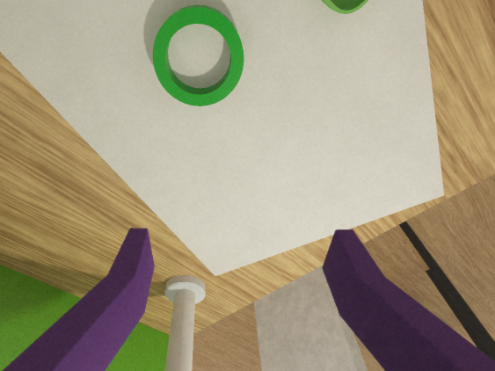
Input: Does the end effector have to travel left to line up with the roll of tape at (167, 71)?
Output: Yep
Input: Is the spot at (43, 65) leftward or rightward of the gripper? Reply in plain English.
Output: Relative to my fingers, the spot at (43, 65) is on my left.
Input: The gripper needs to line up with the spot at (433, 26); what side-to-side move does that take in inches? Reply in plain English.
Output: The lateral offset of the spot at (433, 26) from the gripper fingertips is 9.5 in right.
